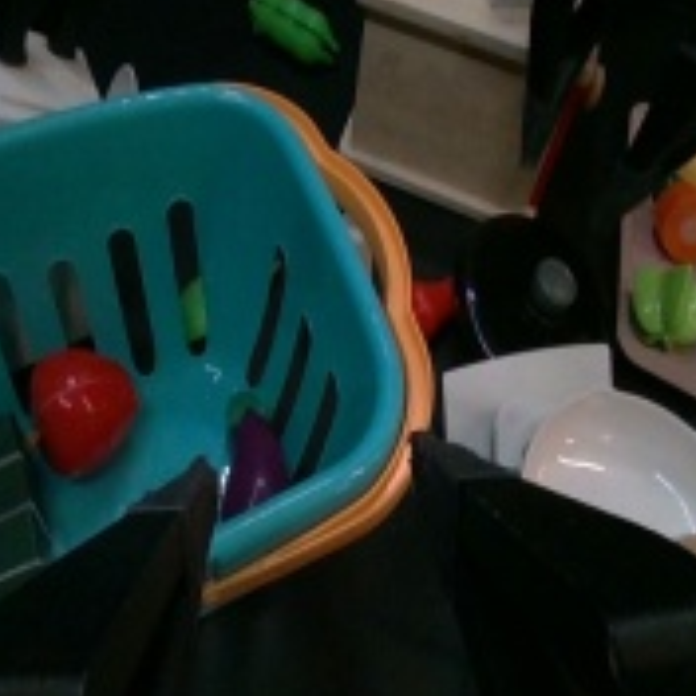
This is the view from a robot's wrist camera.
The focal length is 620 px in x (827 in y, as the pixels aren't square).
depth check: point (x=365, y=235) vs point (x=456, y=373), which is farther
Point (x=456, y=373) lies farther out.
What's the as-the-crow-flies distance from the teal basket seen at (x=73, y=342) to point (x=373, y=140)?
Looks like 9.9 inches.
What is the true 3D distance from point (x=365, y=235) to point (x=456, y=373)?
Somewhere around 4.5 inches.
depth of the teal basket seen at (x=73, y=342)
Estimated at 13.4 inches.
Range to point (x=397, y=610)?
Point (x=397, y=610) sits about 12.8 inches away.
